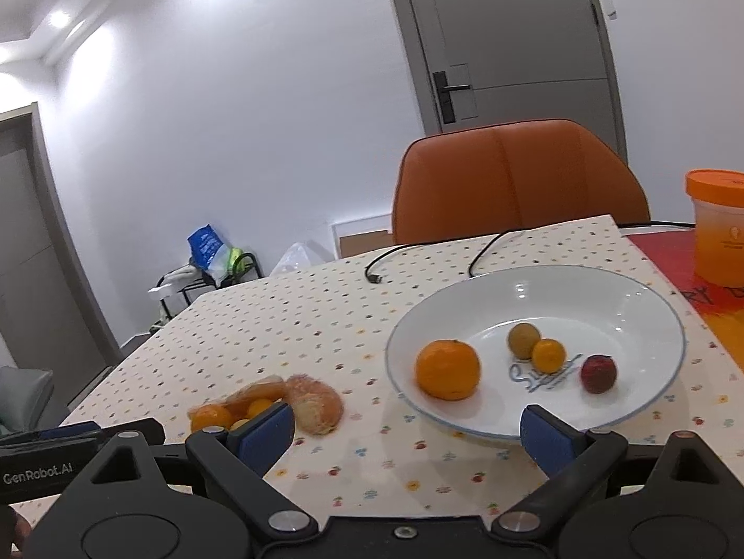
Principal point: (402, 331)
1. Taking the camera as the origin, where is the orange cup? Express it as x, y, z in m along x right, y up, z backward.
(0.296, 0.100, -0.253)
